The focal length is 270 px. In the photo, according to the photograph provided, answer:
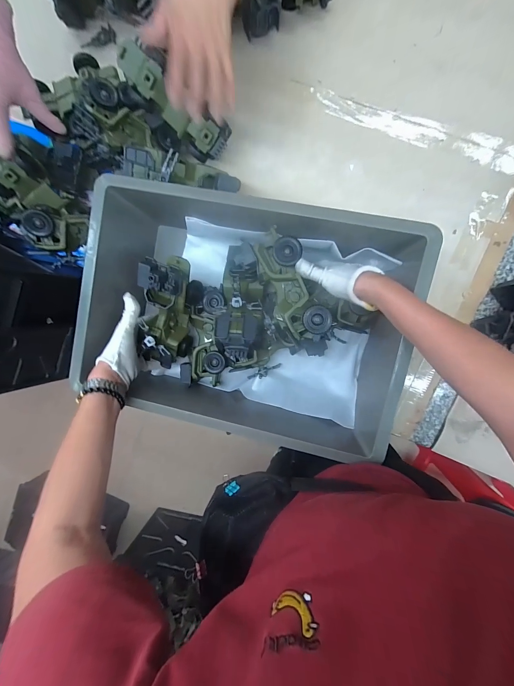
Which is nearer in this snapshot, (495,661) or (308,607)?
(495,661)

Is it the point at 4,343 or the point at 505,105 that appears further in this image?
the point at 4,343

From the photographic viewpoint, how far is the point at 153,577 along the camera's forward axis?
1110mm

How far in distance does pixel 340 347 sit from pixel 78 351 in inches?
18.86

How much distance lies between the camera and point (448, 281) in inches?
20.88

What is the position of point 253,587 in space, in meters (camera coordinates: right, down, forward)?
(-0.003, 0.180, 0.201)

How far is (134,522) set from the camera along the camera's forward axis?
4.677ft

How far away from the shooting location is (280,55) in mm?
541

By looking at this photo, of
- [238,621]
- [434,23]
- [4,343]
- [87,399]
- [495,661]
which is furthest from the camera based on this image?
[4,343]

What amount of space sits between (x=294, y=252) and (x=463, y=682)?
0.41 metres

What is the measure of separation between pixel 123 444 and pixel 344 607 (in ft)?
4.97

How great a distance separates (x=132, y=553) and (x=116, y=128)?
1.50 meters

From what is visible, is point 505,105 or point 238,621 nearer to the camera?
point 238,621

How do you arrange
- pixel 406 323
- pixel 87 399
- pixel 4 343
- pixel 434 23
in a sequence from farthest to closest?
pixel 4 343
pixel 434 23
pixel 87 399
pixel 406 323

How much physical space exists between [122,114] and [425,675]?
0.73 metres

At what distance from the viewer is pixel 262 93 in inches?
21.72

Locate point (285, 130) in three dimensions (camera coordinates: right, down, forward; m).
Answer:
(0.059, -0.434, 0.558)

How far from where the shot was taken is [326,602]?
18.2 centimetres

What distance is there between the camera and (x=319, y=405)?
1.758 feet

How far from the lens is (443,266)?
1.742 ft

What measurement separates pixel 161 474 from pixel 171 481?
68 millimetres

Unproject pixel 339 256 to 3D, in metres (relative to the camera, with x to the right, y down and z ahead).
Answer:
(0.139, -0.145, 0.461)

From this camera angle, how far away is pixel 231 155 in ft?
1.85
